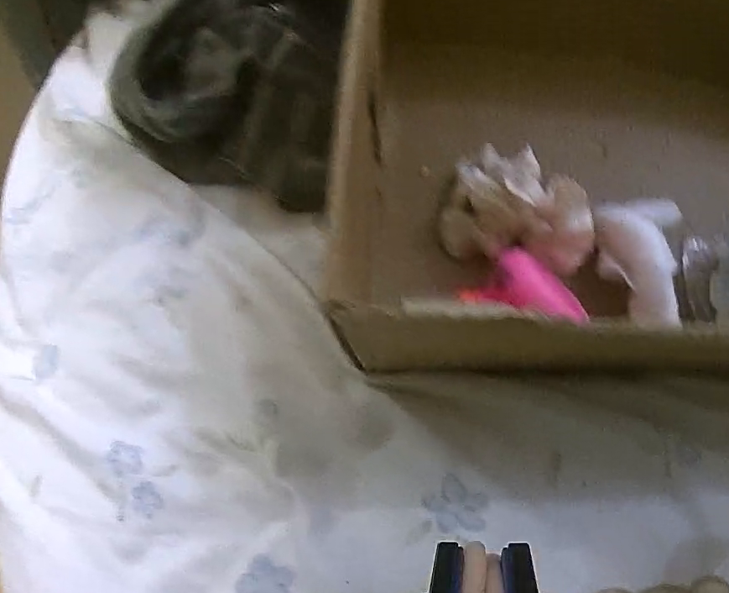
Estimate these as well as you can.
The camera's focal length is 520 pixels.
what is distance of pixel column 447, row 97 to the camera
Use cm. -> 24.5
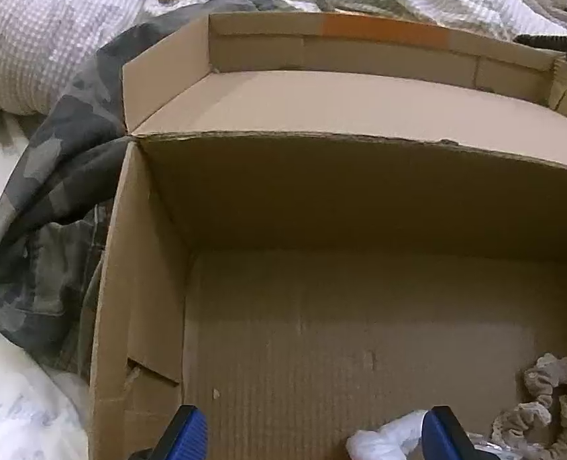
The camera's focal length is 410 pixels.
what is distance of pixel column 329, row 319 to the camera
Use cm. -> 22.9
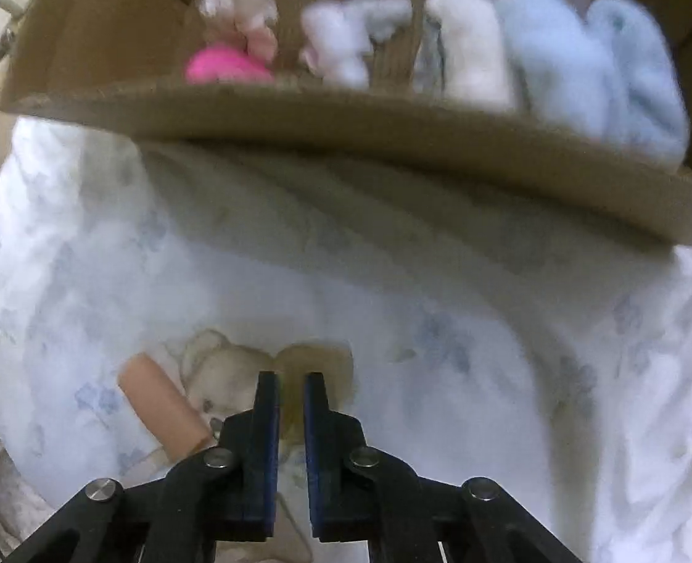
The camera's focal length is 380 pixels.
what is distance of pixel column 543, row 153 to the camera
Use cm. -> 6.6
